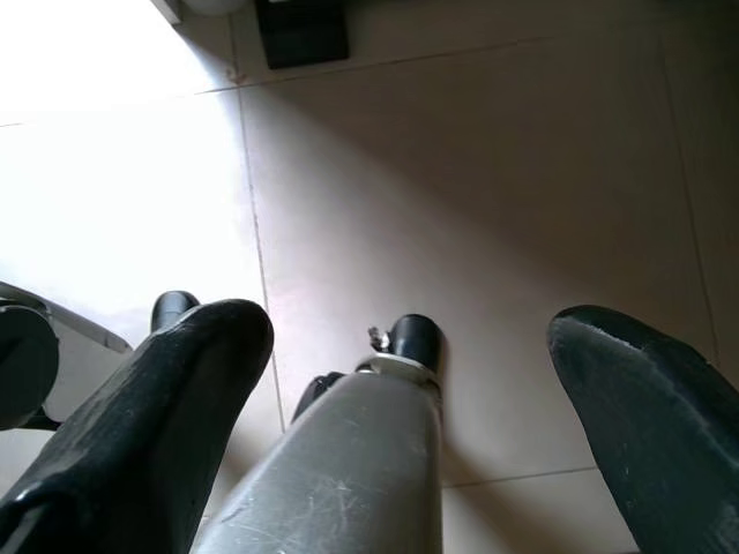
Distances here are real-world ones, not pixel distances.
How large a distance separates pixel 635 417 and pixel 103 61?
29.88 inches

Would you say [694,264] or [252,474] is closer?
[252,474]

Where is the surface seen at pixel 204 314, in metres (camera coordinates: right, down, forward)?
(-0.031, 0.008, 0.084)

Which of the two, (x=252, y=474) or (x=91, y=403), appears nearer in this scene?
(x=91, y=403)

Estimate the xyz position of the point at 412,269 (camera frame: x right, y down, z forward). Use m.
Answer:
(0.053, 0.001, 0.605)

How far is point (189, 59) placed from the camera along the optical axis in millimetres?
624

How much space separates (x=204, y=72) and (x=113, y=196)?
0.693 feet

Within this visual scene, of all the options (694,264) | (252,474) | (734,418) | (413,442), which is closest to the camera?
(734,418)

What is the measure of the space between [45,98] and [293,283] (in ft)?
1.419

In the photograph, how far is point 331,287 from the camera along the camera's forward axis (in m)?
0.612

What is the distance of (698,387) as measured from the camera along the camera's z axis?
0.065m

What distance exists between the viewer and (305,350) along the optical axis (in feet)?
2.012

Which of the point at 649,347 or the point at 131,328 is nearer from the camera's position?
the point at 649,347

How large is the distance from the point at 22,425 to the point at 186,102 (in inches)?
18.16

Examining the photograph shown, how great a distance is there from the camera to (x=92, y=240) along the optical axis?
62.9 cm

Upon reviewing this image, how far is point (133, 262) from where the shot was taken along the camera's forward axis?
0.626m

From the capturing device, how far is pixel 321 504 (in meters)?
0.121

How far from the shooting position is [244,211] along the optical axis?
0.620m

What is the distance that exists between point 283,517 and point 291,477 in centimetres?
1.2

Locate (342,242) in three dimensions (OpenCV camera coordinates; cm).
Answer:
(-4.0, -3.4, 61.1)

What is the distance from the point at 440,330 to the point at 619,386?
1.748 ft

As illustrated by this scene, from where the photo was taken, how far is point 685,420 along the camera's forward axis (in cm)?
6.3

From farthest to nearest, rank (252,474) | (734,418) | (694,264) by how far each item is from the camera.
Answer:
(694,264) > (252,474) > (734,418)
